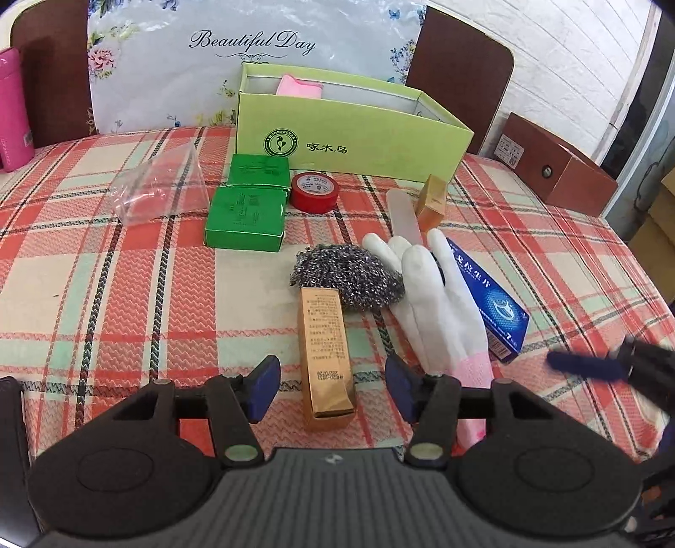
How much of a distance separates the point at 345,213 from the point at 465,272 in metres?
0.13

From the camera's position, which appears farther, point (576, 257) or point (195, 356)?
point (576, 257)

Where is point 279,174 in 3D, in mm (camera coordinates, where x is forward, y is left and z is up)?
(285, 51, 107)

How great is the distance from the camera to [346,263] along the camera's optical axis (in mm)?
207

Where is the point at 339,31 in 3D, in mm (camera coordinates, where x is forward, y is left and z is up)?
(331, -9, 353)

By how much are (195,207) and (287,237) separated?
0.293 ft

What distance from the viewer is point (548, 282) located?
31.7 cm

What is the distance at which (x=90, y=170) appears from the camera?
0.878 ft

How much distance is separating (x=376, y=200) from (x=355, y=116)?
3.71 inches

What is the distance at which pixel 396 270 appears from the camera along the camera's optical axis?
0.705ft

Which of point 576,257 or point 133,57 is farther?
point 576,257

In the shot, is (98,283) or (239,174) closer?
(98,283)

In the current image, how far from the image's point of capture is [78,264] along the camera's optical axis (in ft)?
0.63

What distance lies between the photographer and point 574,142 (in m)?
0.59

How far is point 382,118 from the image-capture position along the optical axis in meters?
0.29

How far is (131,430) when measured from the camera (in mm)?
61

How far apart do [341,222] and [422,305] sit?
132 millimetres
